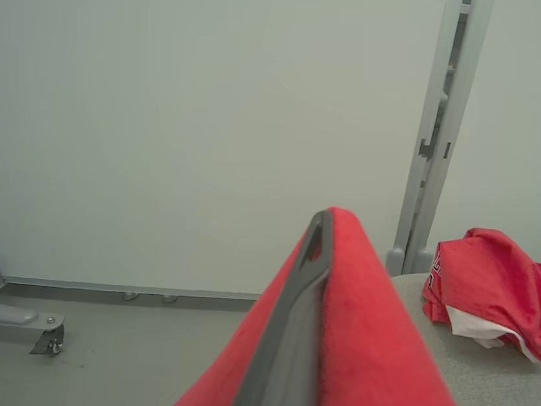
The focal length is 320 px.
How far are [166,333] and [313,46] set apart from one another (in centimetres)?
70.7

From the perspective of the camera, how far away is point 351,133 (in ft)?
2.063

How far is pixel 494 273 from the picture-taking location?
12.24 inches

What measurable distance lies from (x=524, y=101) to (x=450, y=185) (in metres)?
0.220

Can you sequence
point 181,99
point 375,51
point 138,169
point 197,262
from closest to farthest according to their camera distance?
point 375,51, point 181,99, point 138,169, point 197,262

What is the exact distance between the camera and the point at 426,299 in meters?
0.394

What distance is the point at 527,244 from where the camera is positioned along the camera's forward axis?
2.207 feet

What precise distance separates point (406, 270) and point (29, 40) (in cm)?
88.6

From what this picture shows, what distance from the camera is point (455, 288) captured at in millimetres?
314

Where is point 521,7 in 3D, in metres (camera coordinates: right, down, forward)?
(0.456, -0.360, 0.501)

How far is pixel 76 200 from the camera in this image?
2.459ft

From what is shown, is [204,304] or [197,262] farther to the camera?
[204,304]

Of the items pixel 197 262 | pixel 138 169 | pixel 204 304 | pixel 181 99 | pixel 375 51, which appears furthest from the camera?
pixel 204 304

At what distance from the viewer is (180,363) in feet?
2.361

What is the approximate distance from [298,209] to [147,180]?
32.4 cm

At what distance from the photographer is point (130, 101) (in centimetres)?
64.9

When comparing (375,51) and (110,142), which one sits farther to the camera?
(110,142)

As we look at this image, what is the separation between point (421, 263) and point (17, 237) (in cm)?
93.3

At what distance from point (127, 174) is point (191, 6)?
0.354 m

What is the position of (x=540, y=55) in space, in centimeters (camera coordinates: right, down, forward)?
(51.6, -28.4, 52.6)

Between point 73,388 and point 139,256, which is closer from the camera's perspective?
point 73,388

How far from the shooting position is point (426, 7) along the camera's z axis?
527mm

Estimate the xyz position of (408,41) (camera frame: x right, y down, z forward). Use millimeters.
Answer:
(255, -301, 553)
